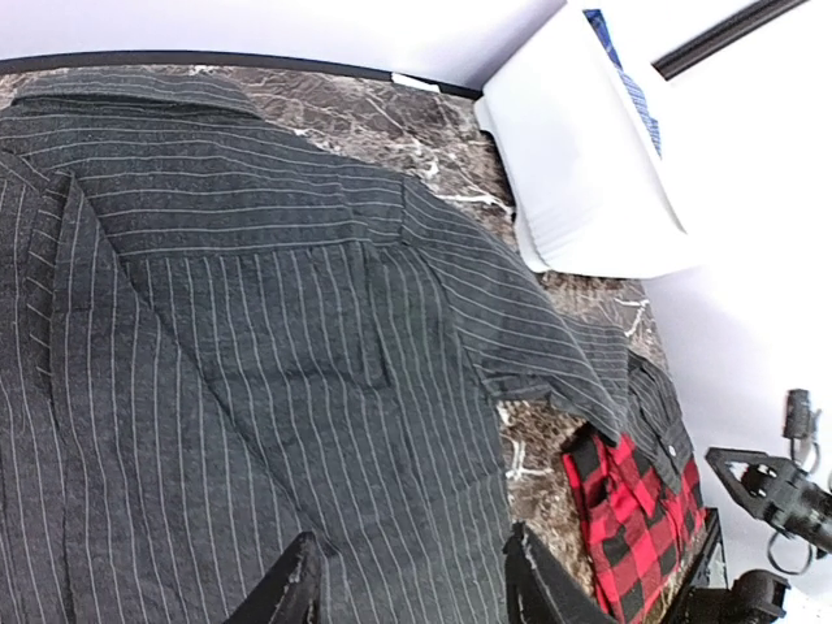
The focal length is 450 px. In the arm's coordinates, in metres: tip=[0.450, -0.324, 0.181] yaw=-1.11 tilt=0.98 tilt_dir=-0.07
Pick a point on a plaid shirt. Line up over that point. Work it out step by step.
Plaid shirt: at (640, 525)
Spot straight below the gripper: (244, 510)
Gap right in the picture ≈ 0.390 m
Gap up in the picture ≈ -0.049 m
Picture right, in the arm's axes = (cos(yaw), sin(yaw)) = (cos(-1.11), sin(-1.11)) = (0.445, -0.896)
Picture up, in the arm's axes = (-sin(yaw), cos(yaw)) = (0.896, 0.445)
Move = gap right · picture right + gap up · picture up = 0.390 · (0.445, -0.896) + (-0.049) · (0.896, 0.445) = (0.130, -0.371) m
New position = tip + move = (0.450, -0.324) + (0.130, -0.371) = (0.580, -0.695) m
Length of the move = √(0.130² + (-0.371)²) = 0.393 m
Lined up before moving (within 0.02 m)? 0.393 ≥ 0.02, so no
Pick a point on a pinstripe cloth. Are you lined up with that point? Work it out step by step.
Pinstripe cloth: at (264, 343)
Spot straight below the gripper: (244, 510)
Gap right in the picture ≈ 0.010 m
Gap up in the picture ≈ 0.093 m
Picture right, in the arm's axes = (cos(yaw), sin(yaw)) = (cos(-1.11), sin(-1.11)) = (0.445, -0.896)
Picture up, in the arm's axes = (-sin(yaw), cos(yaw)) = (0.896, 0.445)
Move = gap right · picture right + gap up · picture up = 0.010 · (0.445, -0.896) + 0.093 · (0.896, 0.445) = (0.088, 0.032) m
New position = tip + move = (0.450, -0.324) + (0.088, 0.032) = (0.538, -0.292) m
Length of the move = √(0.088² + 0.032²) = 0.094 m
Lined up (within 0.02 m)? 0.094 ≥ 0.02, so no
